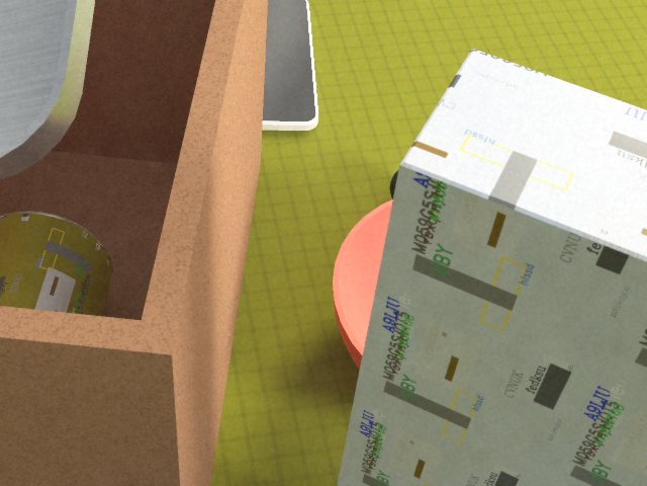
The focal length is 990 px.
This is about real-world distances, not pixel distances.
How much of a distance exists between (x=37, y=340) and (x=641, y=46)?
608 mm

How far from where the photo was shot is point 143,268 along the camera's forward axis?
58.5 centimetres

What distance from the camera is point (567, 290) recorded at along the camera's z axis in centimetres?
24.5

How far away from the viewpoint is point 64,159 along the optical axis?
25.09 inches

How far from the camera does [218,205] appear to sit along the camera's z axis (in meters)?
0.389

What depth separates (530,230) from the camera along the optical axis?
9.33 inches

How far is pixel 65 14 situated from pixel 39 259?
173mm

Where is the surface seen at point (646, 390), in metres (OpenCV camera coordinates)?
(0.084, 0.038, 0.258)

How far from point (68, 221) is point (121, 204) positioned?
0.105m

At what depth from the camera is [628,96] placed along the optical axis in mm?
728

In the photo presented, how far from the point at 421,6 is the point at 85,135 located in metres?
0.296

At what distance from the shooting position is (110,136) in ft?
2.061

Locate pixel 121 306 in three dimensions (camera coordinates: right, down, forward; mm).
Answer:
(-115, 36, 567)

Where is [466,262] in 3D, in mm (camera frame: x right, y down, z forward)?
(37, 5, 255)

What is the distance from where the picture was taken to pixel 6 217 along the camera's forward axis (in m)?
0.510

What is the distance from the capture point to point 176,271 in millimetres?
311
